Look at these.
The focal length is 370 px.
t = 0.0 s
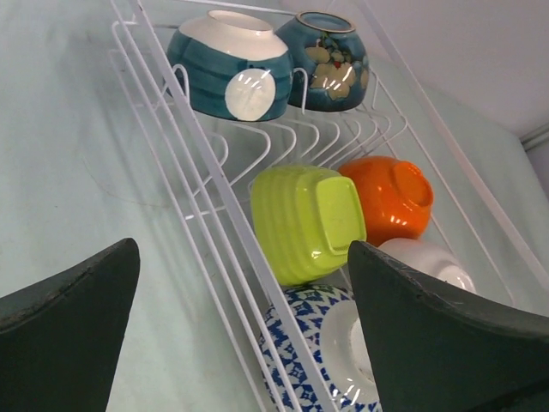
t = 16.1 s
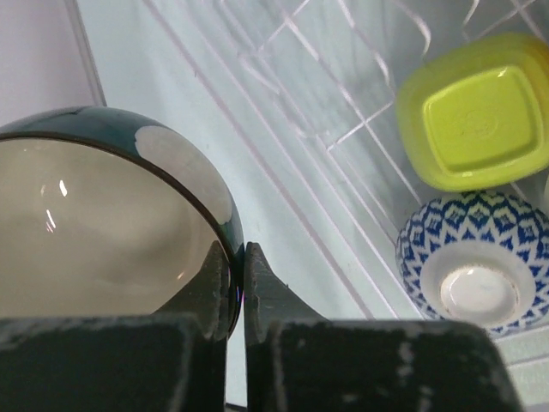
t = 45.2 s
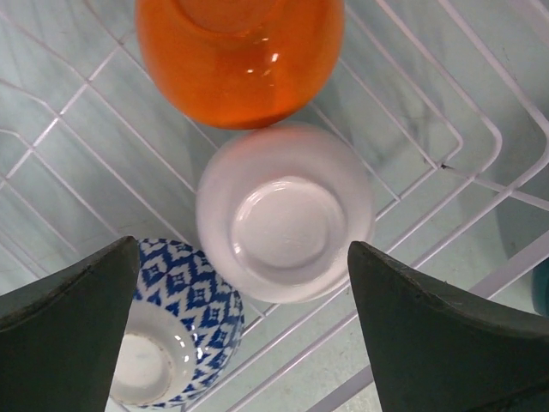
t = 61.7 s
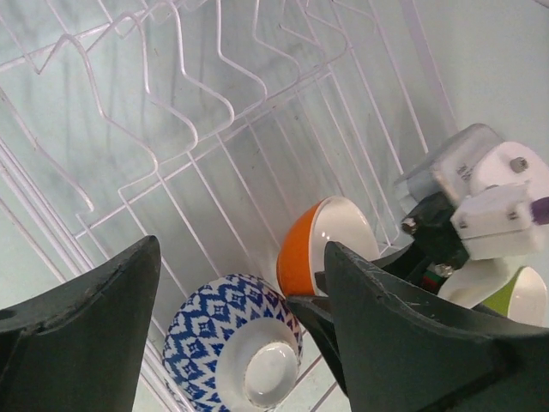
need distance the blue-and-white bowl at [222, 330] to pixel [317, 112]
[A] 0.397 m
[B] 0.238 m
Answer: B
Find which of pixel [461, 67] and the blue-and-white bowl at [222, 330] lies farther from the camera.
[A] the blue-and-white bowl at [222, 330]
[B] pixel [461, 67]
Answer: B
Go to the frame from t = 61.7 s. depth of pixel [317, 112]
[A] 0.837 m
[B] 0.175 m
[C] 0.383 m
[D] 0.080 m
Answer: C
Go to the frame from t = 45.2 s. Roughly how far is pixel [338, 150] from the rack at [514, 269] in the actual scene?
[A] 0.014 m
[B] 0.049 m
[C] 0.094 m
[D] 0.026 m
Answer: C
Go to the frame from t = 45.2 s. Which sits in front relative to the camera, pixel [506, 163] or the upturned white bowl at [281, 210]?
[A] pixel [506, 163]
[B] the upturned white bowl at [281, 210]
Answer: B
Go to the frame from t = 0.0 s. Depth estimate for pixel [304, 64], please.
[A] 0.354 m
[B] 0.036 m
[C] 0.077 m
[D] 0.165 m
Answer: A
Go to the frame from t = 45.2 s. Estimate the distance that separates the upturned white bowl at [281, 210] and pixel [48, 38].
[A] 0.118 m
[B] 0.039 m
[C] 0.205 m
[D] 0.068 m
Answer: C
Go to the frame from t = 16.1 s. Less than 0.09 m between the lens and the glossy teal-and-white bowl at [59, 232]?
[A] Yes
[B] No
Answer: B
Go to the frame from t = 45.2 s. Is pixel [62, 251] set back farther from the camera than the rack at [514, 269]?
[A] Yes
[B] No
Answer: A
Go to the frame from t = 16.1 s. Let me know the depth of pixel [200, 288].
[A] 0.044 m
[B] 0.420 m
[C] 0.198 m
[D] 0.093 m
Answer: D
